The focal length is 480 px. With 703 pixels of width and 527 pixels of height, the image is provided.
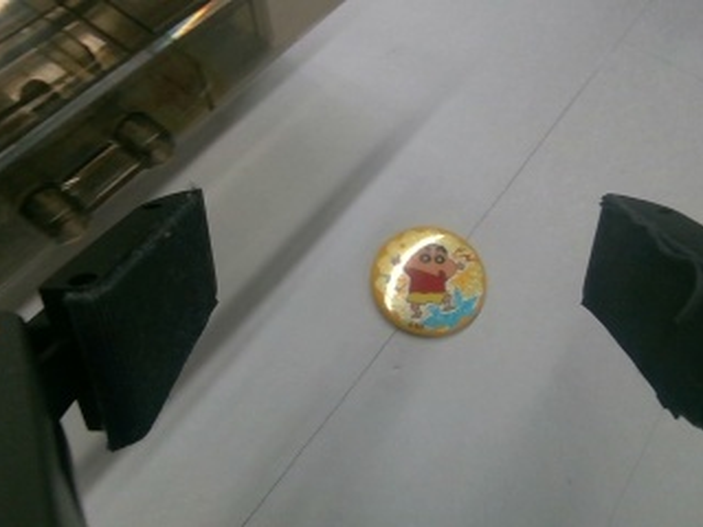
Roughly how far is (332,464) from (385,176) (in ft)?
0.386

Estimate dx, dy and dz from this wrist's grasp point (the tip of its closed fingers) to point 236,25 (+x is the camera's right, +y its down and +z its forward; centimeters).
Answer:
(-3.8, -5.6, 1.4)

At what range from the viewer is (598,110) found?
222mm

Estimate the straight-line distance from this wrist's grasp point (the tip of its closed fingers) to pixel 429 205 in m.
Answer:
0.099

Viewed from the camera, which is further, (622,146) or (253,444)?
(622,146)

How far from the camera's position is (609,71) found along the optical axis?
23.3cm

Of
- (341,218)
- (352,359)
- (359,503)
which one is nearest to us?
(359,503)

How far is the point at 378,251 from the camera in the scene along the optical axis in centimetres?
19.1

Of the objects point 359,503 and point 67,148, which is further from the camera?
point 359,503

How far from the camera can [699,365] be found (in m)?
0.071

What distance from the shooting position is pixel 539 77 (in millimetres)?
231

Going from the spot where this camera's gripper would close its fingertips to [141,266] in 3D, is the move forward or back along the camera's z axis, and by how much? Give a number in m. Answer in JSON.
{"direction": "back", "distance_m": 0.032}

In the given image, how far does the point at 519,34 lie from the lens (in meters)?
0.245

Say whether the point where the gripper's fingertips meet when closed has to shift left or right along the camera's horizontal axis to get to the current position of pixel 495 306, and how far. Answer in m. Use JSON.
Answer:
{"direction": "right", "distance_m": 0.047}

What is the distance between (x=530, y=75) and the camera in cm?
23.2

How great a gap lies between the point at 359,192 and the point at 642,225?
13.3cm

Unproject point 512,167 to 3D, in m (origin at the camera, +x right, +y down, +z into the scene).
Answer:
(0.072, -0.042, 0.209)

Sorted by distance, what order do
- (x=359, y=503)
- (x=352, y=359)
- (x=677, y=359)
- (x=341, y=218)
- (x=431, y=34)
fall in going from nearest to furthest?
(x=677, y=359) → (x=359, y=503) → (x=352, y=359) → (x=341, y=218) → (x=431, y=34)

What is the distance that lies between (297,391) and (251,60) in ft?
0.357

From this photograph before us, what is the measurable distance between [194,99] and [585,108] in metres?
0.184

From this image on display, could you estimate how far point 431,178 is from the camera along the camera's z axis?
0.207m

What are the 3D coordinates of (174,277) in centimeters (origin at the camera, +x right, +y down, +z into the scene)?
(-3.1, 0.3, 8.6)

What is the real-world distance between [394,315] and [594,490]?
3.48 inches

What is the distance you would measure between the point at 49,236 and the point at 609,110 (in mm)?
232

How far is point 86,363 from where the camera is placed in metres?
0.069

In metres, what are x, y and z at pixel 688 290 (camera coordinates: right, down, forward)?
(0.053, 0.004, 0.072)
